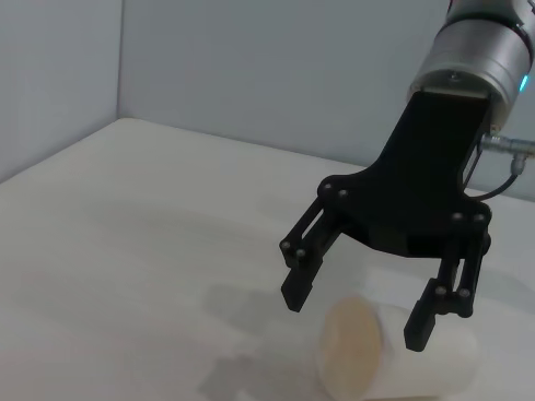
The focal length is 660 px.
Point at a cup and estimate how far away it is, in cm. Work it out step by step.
Position in the image: (414, 365)
Edges: (318, 340), (468, 384)
Size in pixels = sqrt((468 - 318)^2 + (384 - 340)^2) = 156 px
Real size: about 10.4 cm
Distance from the camera = focal length * real size / size in pixels = 660 * 10.4 / 156 = 44.0 cm
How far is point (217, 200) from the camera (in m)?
0.724
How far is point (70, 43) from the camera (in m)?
0.758
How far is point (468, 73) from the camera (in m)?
0.395
